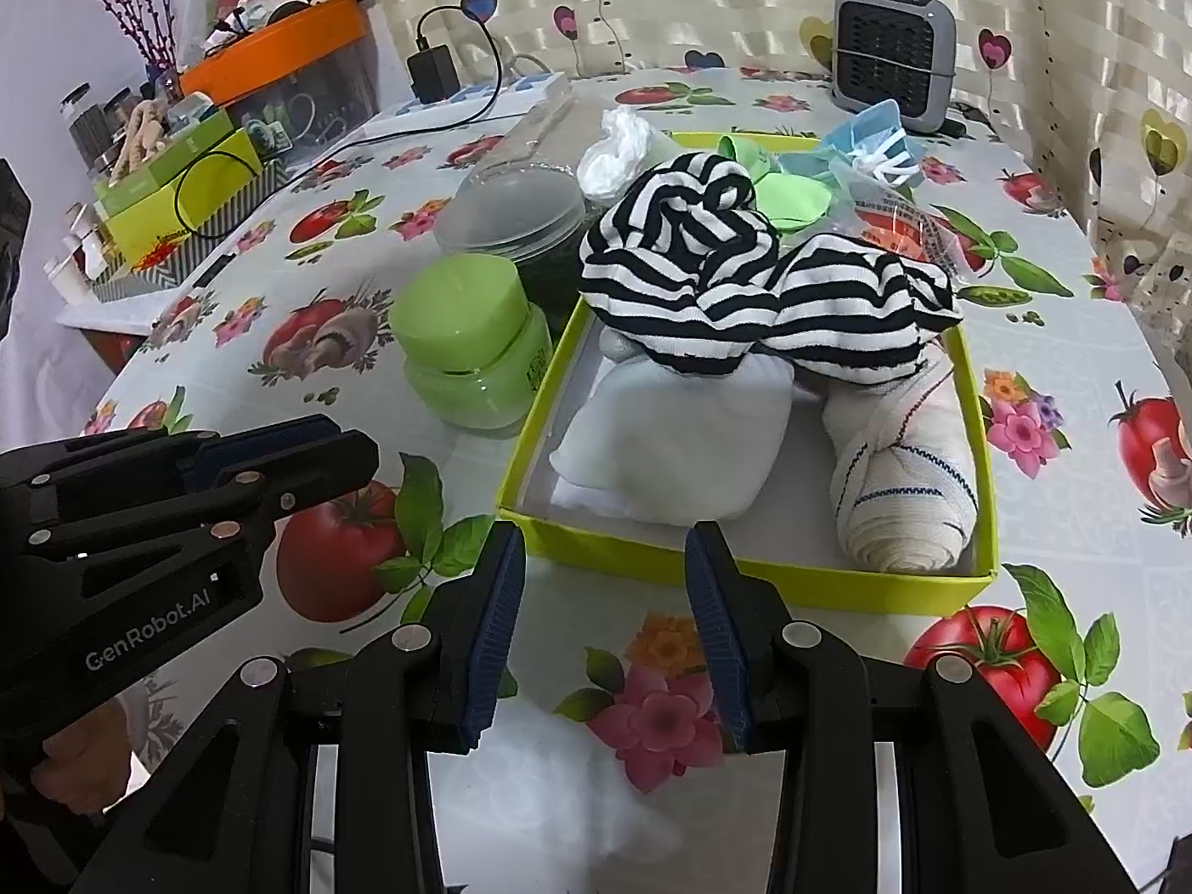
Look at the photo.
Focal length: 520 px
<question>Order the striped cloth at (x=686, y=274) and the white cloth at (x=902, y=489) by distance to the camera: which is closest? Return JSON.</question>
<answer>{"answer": "white cloth"}</answer>
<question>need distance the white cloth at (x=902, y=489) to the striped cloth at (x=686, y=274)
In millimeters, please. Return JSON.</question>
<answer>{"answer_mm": 93}</answer>
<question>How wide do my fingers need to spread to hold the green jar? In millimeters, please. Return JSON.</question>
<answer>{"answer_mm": 56}</answer>
